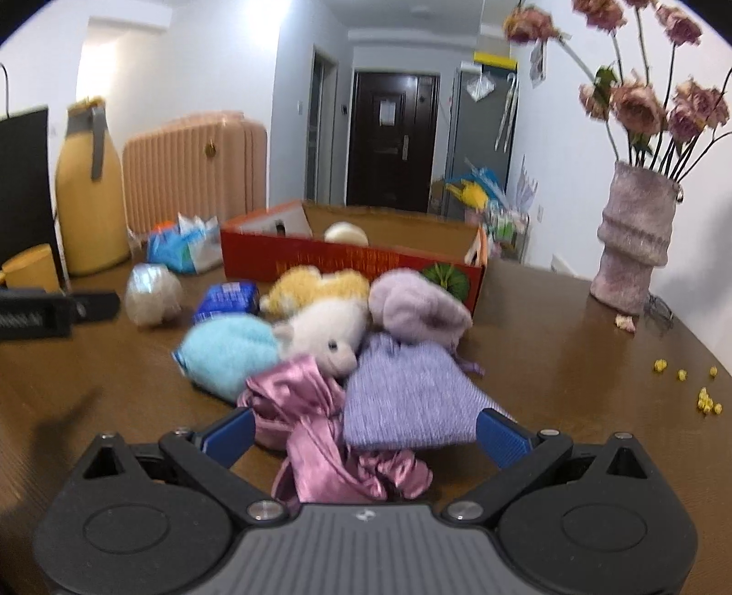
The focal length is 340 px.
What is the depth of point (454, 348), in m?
0.296
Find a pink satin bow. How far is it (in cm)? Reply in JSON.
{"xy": [296, 405], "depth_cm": 18.3}
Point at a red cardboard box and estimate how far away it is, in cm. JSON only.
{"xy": [440, 240], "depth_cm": 54.5}
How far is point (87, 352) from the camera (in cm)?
26.3
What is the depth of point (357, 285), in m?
0.294
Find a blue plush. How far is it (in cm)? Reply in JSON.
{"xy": [224, 350], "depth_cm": 23.2}
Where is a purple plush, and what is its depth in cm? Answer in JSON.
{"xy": [407, 304], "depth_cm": 25.3}
